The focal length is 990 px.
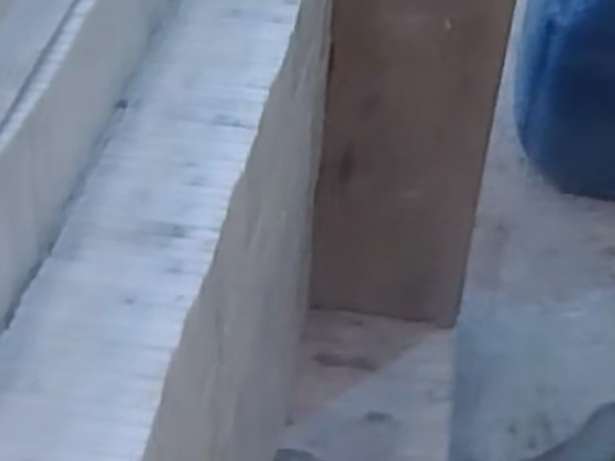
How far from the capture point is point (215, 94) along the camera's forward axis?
740mm

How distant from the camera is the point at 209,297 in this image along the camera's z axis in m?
0.64

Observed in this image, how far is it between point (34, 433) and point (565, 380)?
122.5cm

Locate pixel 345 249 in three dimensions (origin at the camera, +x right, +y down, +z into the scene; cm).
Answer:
(5.2, 2.5, 137.3)

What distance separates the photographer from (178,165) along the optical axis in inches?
26.73

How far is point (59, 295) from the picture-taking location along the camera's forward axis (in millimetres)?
596

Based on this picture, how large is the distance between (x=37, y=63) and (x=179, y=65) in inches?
7.30

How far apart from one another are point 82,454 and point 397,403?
2.787 feet

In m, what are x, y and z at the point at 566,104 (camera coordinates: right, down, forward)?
(0.448, -0.220, 1.717)

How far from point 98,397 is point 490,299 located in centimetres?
124.7

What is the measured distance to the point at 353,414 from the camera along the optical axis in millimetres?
1313

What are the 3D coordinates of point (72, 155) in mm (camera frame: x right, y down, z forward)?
(-157, -50, 654)

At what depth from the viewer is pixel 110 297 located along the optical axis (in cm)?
59.7

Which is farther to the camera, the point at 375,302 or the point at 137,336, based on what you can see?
the point at 375,302

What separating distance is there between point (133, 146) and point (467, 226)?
2.263 feet

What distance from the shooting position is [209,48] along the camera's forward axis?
0.79m

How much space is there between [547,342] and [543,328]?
31mm

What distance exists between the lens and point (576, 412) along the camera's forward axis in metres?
1.60

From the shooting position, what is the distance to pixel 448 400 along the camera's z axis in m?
1.34
